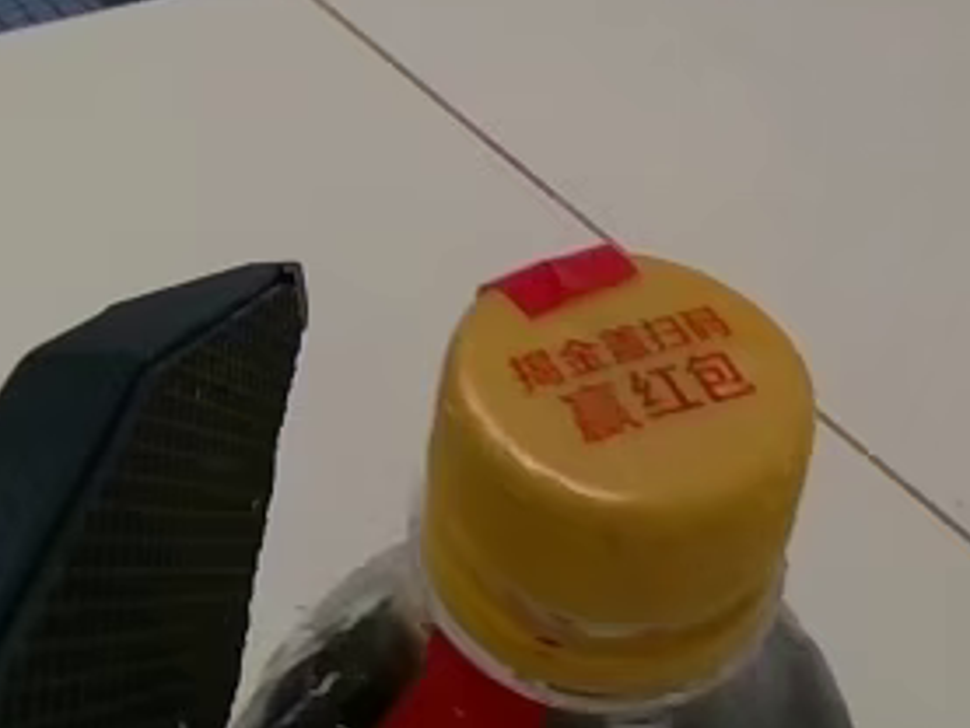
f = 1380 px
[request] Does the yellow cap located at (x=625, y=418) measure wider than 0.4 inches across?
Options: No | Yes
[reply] Yes
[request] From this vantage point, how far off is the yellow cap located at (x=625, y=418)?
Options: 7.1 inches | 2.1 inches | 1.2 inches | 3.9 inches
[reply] 3.9 inches
